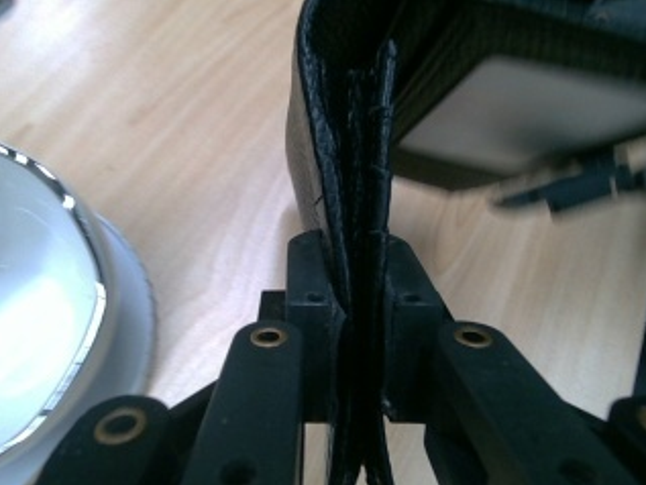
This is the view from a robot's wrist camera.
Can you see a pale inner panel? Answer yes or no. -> yes
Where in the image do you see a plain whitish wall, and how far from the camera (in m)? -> no plain whitish wall in this image
